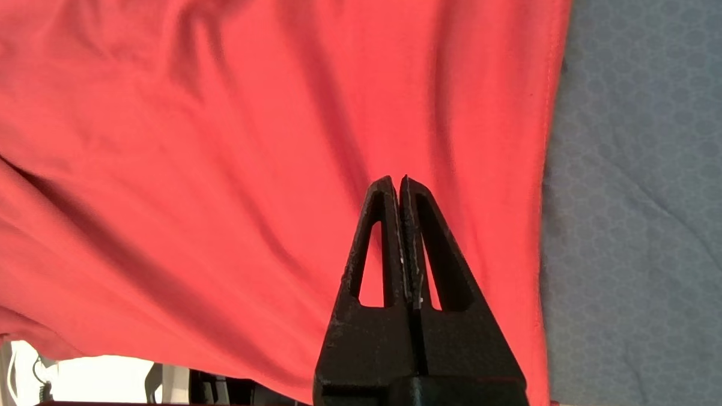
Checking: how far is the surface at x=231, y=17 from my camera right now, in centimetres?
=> 20 cm
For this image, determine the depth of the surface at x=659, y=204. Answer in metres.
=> 0.17 m
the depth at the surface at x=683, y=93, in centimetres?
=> 16 cm
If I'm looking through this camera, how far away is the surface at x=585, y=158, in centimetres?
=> 17 cm
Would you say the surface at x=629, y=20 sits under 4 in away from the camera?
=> no
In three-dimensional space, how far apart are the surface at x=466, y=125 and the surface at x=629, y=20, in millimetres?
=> 77 mm
